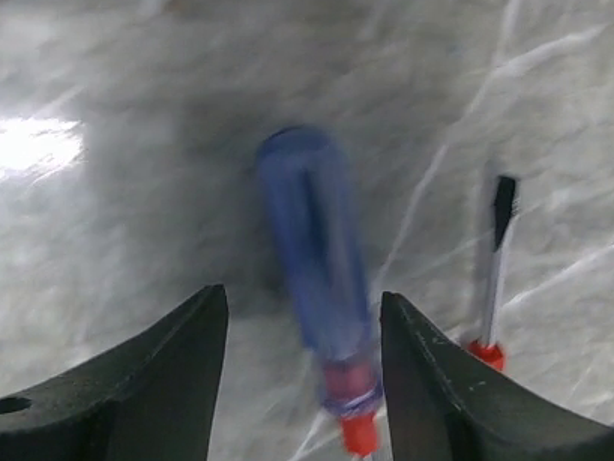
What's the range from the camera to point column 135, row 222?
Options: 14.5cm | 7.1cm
14.5cm

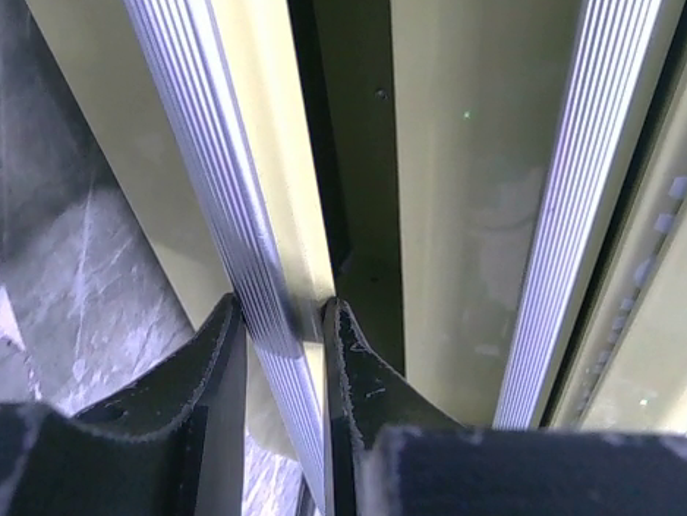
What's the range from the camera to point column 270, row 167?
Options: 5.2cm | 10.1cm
10.1cm

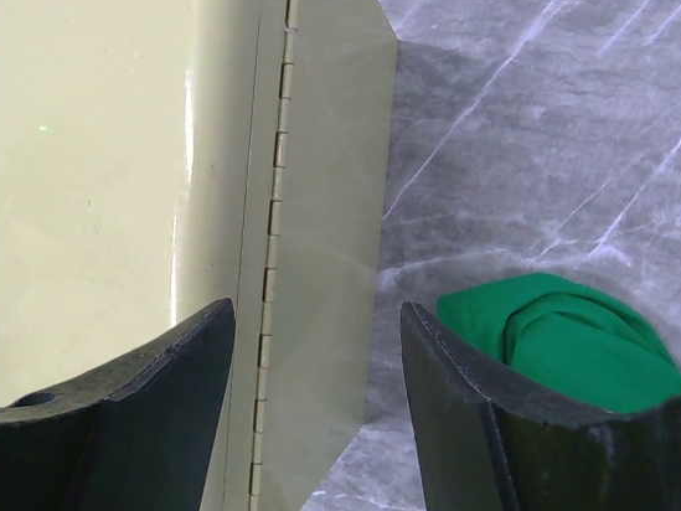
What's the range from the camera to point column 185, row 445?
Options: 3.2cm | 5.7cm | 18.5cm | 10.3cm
10.3cm

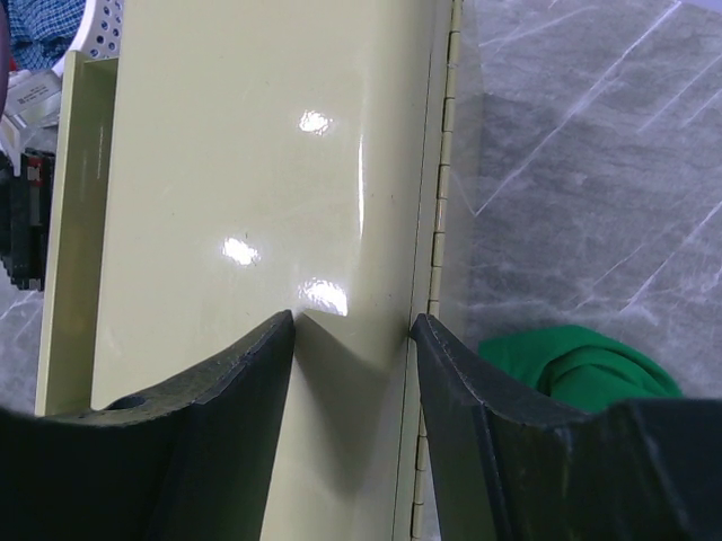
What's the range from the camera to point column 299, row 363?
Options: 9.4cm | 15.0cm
15.0cm

